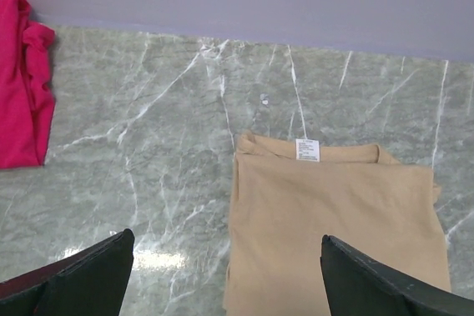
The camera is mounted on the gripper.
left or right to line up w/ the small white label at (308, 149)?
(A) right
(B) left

(A) right

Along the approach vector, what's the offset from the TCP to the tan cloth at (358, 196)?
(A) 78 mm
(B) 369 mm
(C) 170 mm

(C) 170 mm

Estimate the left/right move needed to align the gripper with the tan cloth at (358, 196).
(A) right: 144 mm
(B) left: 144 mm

(A) right: 144 mm

